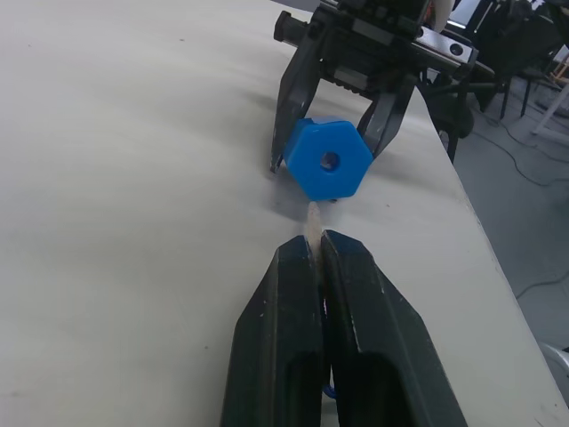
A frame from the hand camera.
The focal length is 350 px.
range to the surface at [161, 331] = 9 cm
farther target (the surface at [227, 253], the surface at [212, 149]) = The surface at [212, 149]
the surface at [4, 237] z distance from camera = 10 cm
the surface at [317, 245] camera range = 10 cm
camera range to the surface at [299, 132] = 14 cm
the surface at [340, 217] camera depth = 15 cm
the surface at [161, 331] distance from the surface at [4, 237] = 6 cm
